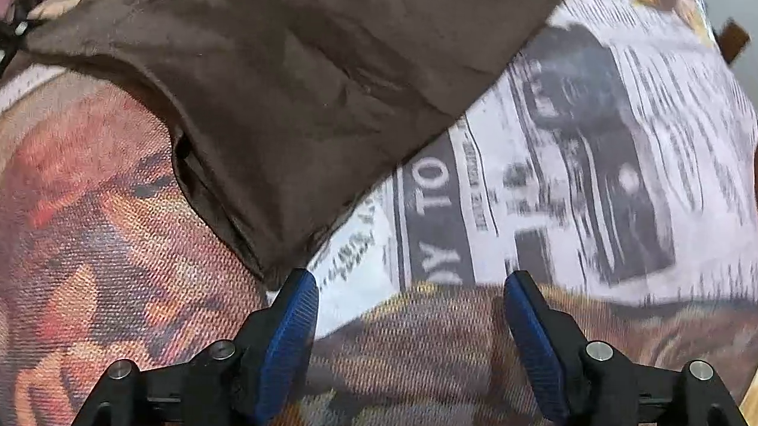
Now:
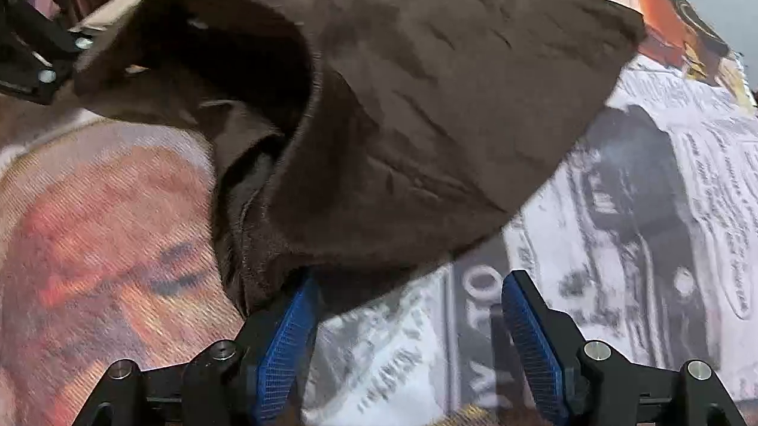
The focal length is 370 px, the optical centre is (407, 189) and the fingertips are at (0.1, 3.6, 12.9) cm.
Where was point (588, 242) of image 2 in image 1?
[530, 140]
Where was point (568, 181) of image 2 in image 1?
[510, 88]
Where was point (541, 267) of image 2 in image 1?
[484, 159]
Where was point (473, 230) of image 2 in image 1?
[421, 134]
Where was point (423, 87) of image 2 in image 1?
[370, 16]
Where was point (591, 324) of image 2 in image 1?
[535, 212]
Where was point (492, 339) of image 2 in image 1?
[439, 224]
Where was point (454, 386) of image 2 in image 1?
[406, 265]
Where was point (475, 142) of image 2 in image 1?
[420, 58]
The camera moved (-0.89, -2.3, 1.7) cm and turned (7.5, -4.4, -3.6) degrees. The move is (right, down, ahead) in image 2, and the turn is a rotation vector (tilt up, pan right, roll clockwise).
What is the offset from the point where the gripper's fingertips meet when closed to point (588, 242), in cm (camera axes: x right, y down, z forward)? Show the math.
Same point in image 1: (530, 140)
Lens distortion: too large to triangulate
Depth by eye ≈ 16.3 cm
Right of the camera ≈ 8.8 cm
Down from the camera ≈ 2.6 cm
From the fingertips = (right, down, depth) − fingertips = (8.8, 2.6, 16.3) − (0.1, 3.6, 12.9) = (8.7, -1.0, 3.4) cm
Between the fingers? no
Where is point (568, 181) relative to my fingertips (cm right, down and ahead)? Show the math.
Same point in image 1: (510, 88)
Lens distortion: too large to triangulate
Depth by eye ≈ 18.6 cm
Right of the camera ≈ 8.7 cm
Down from the camera ≈ -0.4 cm
From the fingertips = (right, down, depth) − fingertips = (8.7, -0.4, 18.6) − (0.1, 3.6, 12.9) = (8.6, -4.0, 5.7) cm
Between the fingers? no
